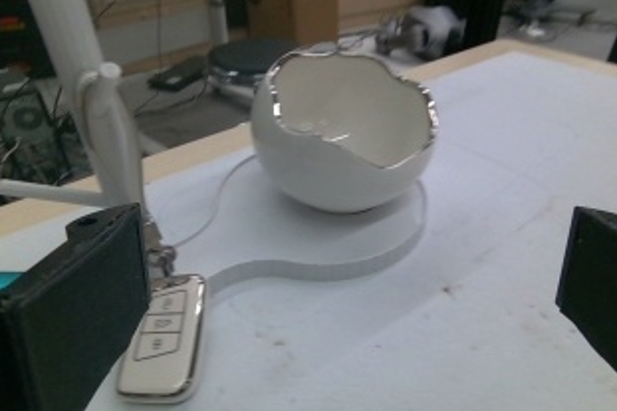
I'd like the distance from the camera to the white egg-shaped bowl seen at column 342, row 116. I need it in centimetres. 36.1 cm.
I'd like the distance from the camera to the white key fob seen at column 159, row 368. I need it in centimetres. 23.2 cm.
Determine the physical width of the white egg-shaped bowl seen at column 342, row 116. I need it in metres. 0.130 m.
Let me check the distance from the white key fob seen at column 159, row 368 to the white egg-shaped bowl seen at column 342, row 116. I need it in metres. 0.233 m.
